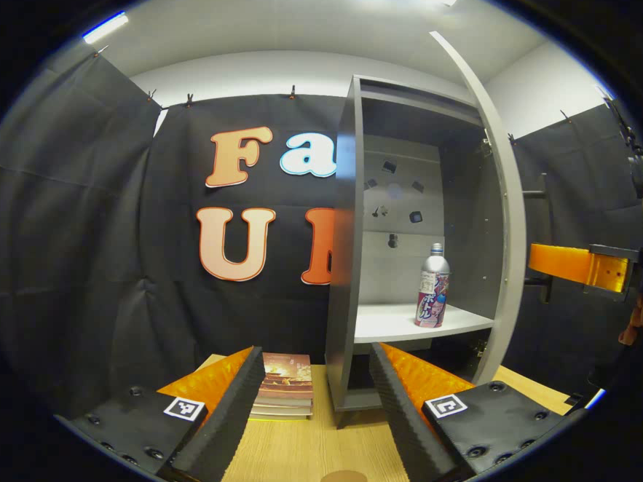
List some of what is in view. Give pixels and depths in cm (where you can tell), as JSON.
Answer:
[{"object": "white shelf", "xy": [392, 320], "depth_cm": 48.7}, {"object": "bottle", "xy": [433, 286], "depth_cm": 43.5}, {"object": "grey cabinet", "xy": [352, 233], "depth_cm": 39.9}, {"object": "wooden counter", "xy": [293, 451]}, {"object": "round brown coaster", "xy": [344, 480]}]

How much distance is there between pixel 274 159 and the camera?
87.9 centimetres

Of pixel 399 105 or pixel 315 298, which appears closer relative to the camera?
pixel 399 105

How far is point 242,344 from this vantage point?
80.6 cm

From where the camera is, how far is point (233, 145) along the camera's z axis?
87.5 centimetres

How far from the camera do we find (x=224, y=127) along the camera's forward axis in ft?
2.91

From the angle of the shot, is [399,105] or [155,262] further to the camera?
[155,262]

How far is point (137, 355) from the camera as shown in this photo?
23.15 inches

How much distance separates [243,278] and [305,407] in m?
0.55

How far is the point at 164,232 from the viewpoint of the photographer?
0.80 metres

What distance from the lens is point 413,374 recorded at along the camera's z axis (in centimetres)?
10.0

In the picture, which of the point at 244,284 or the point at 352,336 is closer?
the point at 352,336

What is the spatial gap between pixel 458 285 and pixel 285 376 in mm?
566

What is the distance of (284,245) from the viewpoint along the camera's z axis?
82.8 centimetres

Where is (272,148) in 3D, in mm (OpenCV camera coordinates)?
(-200, -436, 886)

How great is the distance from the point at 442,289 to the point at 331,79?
1.22 meters

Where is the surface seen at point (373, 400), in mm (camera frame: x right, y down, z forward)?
(123, 414, 408)

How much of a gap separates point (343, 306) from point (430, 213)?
1.574 feet
